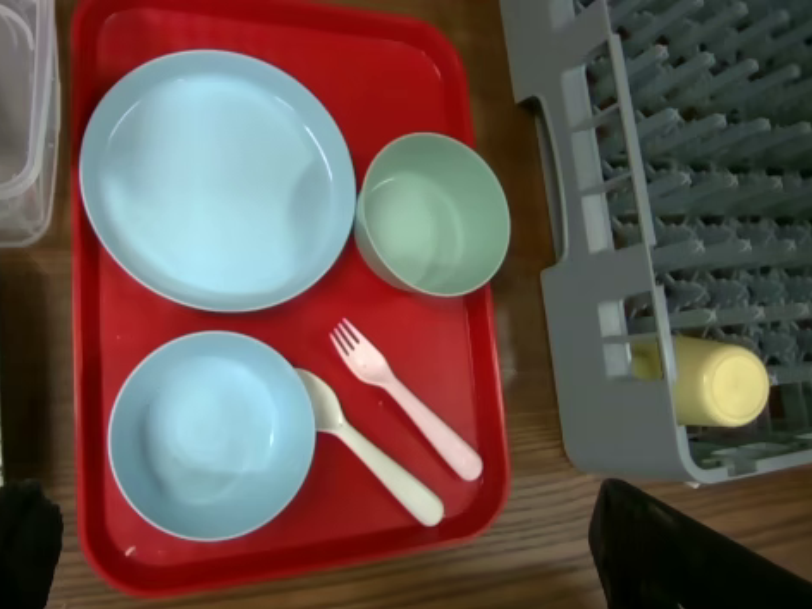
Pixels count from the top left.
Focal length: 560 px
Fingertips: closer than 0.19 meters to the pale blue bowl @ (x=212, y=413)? No
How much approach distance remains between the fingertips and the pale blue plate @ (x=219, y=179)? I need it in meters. Approx. 0.323 meters
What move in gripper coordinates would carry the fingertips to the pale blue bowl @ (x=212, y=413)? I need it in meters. 0.075 meters left / 0.150 meters down / 0.229 meters forward
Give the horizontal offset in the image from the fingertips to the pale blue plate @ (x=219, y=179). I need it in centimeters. 7.6 centimeters left
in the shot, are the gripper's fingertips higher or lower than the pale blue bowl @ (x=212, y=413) Lower
